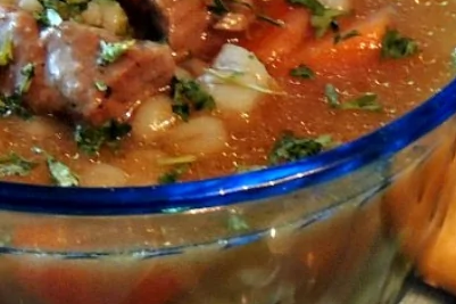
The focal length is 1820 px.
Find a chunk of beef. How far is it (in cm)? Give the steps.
Location: (102, 80)
Opposite edges: (46, 60), (167, 84)
Size in pixels = √((167 - 46)² + (84 - 60)²) = 123 px
Actual size ≈ 2.2 cm
Distance from the camera = focal length × actual size / size in pixels = 1820 × 2.2 / 123 = 32.6 cm
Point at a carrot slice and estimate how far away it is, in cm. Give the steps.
Location: (98, 288)
Opposite edges: (15, 279), (177, 294)
Size in pixels = √((177 - 15)² + (294 - 279)²) = 163 px
Actual size ≈ 2.7 cm
Distance from the camera = focal length × actual size / size in pixels = 1820 × 2.7 / 163 = 30.1 cm
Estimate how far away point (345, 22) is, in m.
0.356
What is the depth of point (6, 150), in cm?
31.9
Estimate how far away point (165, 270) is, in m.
0.301
